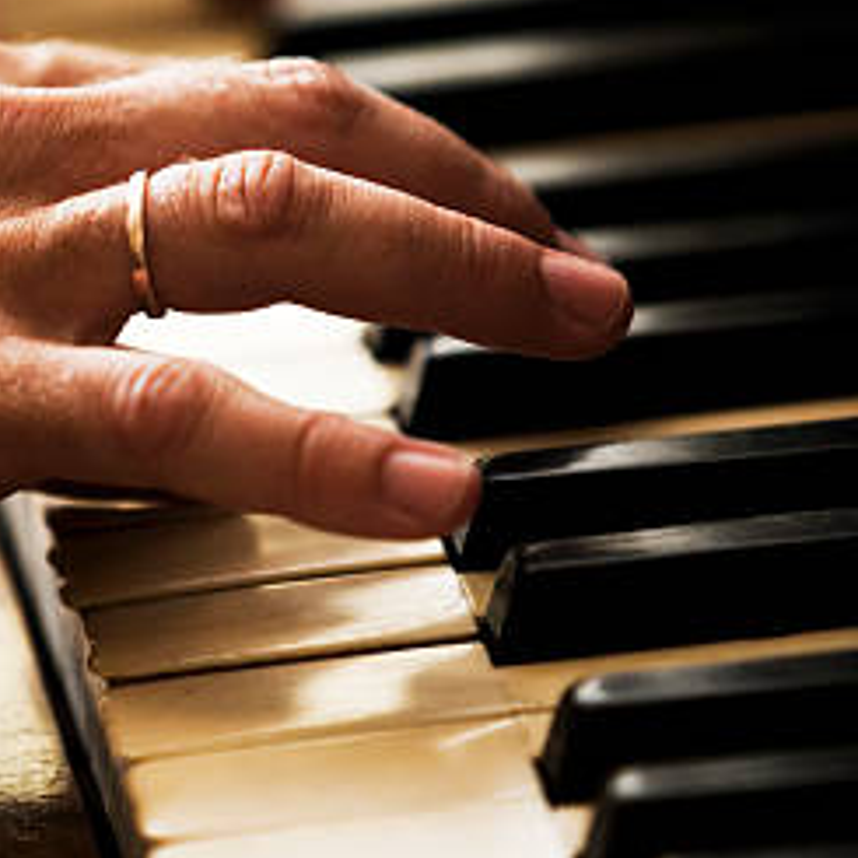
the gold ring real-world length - 0.018 meters
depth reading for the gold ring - 0.521 meters
